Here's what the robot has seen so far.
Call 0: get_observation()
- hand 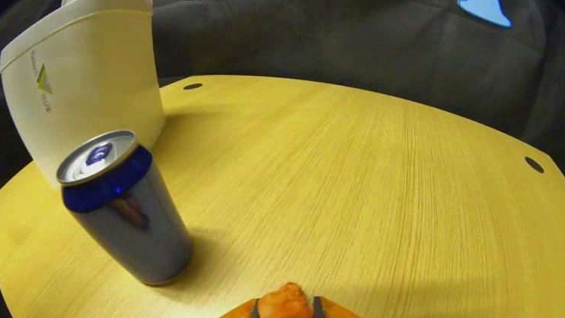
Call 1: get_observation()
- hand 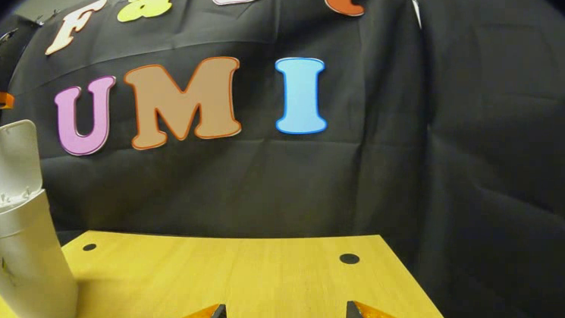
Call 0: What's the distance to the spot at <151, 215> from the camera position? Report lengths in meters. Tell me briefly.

Around 0.126 m.

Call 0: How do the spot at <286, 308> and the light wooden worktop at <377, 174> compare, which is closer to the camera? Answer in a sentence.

The spot at <286, 308> sits closer.

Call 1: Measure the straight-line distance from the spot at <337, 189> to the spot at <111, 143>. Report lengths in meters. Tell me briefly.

0.798 m or so.

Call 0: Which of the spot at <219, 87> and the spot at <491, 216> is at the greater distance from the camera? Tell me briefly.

The spot at <219, 87>, I'd say.

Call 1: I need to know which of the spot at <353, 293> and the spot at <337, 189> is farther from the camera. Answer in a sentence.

It's the spot at <337, 189>.

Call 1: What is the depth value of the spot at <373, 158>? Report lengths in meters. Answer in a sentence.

It's 0.809 m away.

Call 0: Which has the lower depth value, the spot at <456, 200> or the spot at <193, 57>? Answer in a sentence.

The spot at <456, 200> is the nearer one.

